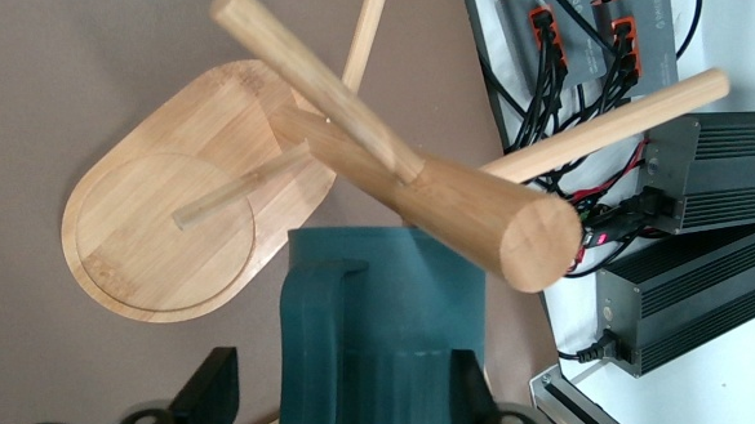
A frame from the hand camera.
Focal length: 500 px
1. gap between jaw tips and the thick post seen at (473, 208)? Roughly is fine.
approximately 8 centimeters
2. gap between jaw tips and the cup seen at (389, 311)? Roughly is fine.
approximately 3 centimeters
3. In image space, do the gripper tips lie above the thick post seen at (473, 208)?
no
